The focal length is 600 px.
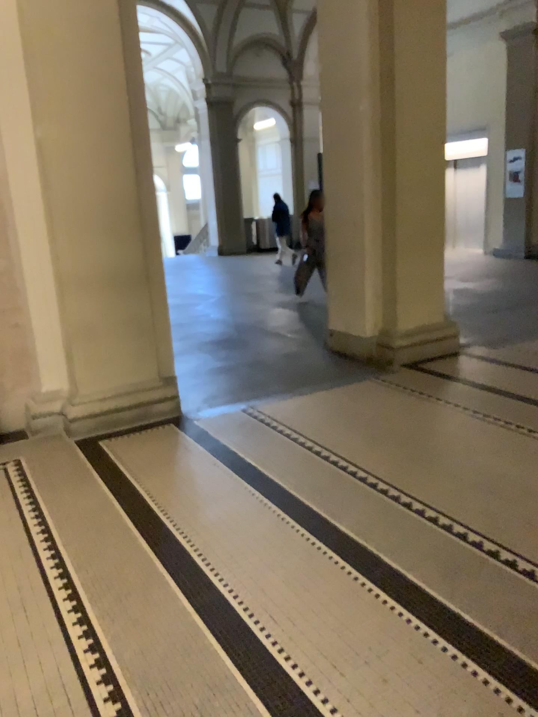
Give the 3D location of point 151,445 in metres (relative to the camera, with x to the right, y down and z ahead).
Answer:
(-0.71, 0.54, 3.62)

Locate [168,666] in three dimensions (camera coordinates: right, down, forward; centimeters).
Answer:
(-31, 95, 185)

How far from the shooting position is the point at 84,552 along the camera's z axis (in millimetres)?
2488

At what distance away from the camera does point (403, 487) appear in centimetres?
288

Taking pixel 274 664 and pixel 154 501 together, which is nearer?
pixel 274 664

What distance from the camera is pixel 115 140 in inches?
146

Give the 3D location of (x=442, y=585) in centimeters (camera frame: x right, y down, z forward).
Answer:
(61, 82, 215)

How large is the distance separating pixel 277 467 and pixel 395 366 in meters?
2.00

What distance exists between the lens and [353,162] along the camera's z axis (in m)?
4.98

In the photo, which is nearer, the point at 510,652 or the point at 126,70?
the point at 510,652

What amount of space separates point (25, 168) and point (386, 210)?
2.76m

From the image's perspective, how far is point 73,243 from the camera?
3650mm

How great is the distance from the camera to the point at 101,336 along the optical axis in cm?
387

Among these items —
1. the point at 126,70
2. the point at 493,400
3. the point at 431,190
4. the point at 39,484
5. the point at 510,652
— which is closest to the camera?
the point at 510,652

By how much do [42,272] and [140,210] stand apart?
2.45ft

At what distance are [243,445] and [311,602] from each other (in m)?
1.51

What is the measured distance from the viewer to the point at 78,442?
12.2 ft

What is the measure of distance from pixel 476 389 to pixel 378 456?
52.8 inches

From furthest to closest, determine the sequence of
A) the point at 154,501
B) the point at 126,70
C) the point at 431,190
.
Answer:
the point at 431,190 → the point at 126,70 → the point at 154,501

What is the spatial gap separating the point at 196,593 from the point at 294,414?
192 cm

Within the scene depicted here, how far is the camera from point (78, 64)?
138 inches

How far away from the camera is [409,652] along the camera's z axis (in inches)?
72.6

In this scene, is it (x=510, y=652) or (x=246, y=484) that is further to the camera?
(x=246, y=484)
